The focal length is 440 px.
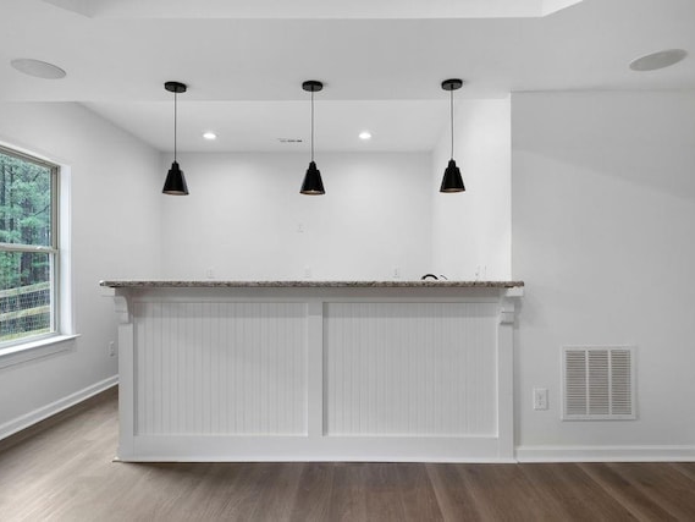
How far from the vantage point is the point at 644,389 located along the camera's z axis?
257 centimetres

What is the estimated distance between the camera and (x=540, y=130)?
258cm

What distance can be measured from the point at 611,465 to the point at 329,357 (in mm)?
1715

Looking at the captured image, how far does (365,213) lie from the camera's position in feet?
17.6

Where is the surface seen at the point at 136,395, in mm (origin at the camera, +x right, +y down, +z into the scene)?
(-1226, 779, 2560)

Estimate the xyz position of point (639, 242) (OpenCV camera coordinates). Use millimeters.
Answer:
(1707, -107, 2576)

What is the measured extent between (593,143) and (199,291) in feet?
8.03

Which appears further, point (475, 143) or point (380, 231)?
point (380, 231)

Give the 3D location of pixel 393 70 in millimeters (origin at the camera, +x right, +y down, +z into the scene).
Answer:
(247, -1013, 2343)

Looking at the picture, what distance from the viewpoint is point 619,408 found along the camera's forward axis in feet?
8.37

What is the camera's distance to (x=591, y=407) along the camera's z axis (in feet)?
8.38

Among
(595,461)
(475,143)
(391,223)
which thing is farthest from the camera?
(391,223)

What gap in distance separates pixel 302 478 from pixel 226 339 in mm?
868

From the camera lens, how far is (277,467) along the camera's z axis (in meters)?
2.47

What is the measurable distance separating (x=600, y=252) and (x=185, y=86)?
260cm

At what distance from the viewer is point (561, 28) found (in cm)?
194

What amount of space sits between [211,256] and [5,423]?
2.72 meters

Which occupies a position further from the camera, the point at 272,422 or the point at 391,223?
the point at 391,223

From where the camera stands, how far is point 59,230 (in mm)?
3659

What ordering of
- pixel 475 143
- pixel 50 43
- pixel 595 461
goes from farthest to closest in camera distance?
pixel 475 143, pixel 595 461, pixel 50 43

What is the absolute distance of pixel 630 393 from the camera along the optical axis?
255 cm

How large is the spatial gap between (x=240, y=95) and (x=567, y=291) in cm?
229

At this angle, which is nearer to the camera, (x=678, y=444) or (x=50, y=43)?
(x=50, y=43)
